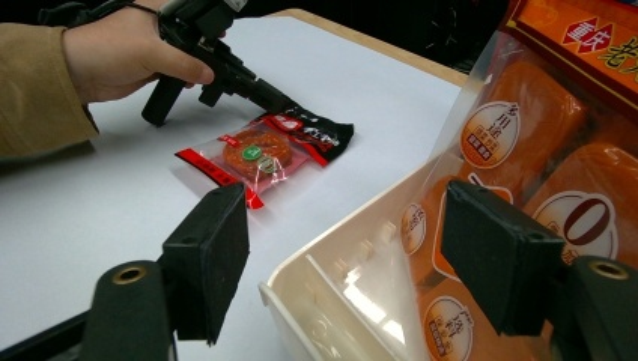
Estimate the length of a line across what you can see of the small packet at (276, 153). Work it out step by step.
Physical span ≈ 14.6 cm
Edges: (214, 181), (346, 123)
Span in the image = √((346 - 214)² + (181 - 123)²) = 144 px
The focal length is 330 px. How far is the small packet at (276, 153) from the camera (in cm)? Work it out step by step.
Depth = focal length · physical span / span in the image = 330 · 14.6 / 144 = 33.5 cm
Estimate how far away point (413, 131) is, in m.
0.358
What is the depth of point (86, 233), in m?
0.263
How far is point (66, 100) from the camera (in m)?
0.275
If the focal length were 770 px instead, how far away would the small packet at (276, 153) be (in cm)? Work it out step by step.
Depth = focal length · physical span / span in the image = 770 · 14.6 / 144 = 78.1 cm
